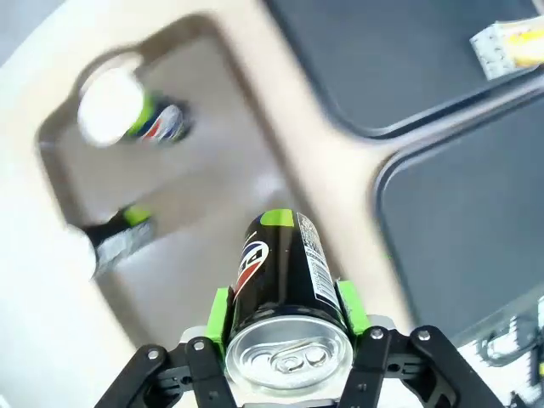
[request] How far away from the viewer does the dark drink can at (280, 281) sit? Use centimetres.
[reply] 12.0 cm.
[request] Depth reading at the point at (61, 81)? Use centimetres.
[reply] 29.8 cm.
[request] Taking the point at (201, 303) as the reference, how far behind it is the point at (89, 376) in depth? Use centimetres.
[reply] 6.4 cm.
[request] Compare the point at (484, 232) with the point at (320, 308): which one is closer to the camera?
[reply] The point at (320, 308).
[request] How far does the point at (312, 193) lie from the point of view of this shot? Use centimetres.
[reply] 31.0 cm.
